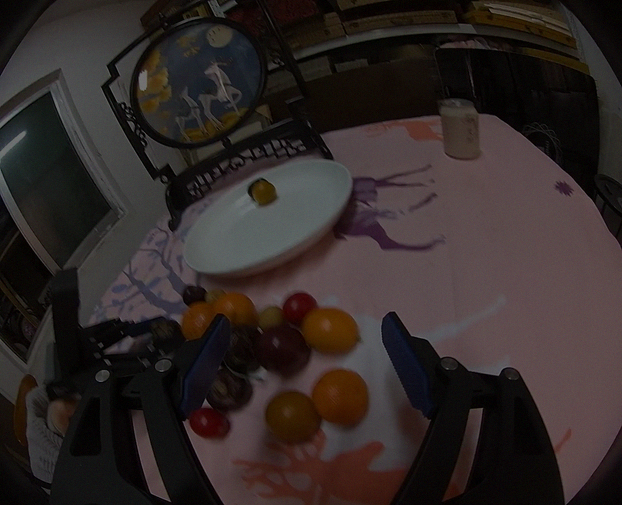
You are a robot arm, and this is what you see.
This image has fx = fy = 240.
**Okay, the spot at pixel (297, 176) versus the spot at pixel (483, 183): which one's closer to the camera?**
Closer: the spot at pixel (483, 183)

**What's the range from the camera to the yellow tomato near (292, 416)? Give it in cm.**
It's roughly 12 cm from the lens.

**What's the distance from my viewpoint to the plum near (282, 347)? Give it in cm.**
It's 16 cm away.

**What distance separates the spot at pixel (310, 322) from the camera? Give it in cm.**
Somewhere near 17 cm.

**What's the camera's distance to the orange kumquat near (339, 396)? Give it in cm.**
Maybe 12 cm.

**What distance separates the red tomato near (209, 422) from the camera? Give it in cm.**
Approximately 13 cm.

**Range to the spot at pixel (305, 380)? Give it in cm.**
Close to 16 cm.

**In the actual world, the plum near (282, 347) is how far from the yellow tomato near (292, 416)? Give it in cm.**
I'd say 5 cm.

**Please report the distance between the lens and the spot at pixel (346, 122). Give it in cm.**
102 cm or so.

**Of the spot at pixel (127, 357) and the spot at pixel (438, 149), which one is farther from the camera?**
The spot at pixel (438, 149) sits farther back.

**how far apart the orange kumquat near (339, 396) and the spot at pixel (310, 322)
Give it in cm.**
I'd say 6 cm.

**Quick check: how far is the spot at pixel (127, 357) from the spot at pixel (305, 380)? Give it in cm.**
~16 cm

